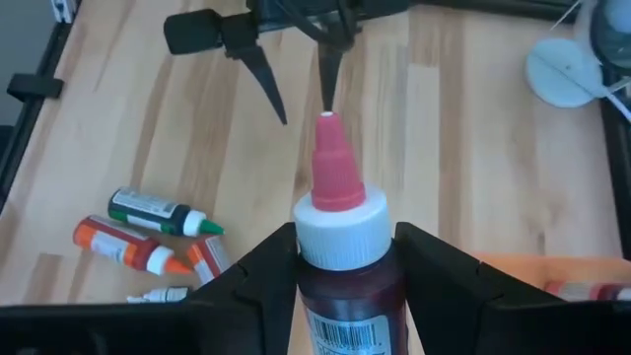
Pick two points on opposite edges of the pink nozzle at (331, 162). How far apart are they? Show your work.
True size: about 1.2 cm
Edges: (312, 162), (355, 162)
Size in the image = 355 - 312 = 43 px
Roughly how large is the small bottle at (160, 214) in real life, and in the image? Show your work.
True size: about 12.0 cm
Edges: (110, 200), (223, 232)
Size in the image = sqrt((223 - 110)^2 + (232 - 200)^2) = 117 px
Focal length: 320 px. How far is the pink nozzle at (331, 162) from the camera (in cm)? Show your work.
Distance from the camera = focal length * true size / size in the image = 320 * 1.2 / 43 = 8.9 cm
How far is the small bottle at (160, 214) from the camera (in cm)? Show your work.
Distance from the camera = focal length * true size / size in the image = 320 * 12.0 / 117 = 32.8 cm
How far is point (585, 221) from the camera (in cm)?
39.1
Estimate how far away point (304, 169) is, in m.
0.387
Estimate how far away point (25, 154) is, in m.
0.370
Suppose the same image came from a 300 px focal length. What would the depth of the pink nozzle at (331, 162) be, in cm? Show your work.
Distance from the camera = focal length * true size / size in the image = 300 * 1.2 / 43 = 8.4 cm
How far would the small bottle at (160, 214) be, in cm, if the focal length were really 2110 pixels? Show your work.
Distance from the camera = focal length * true size / size in the image = 2110 * 12.0 / 117 = 216.4 cm
